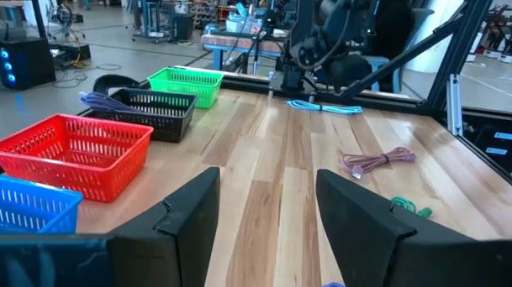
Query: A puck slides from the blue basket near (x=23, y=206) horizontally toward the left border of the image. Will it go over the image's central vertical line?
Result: no
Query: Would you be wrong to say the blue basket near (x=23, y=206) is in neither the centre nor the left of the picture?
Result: yes
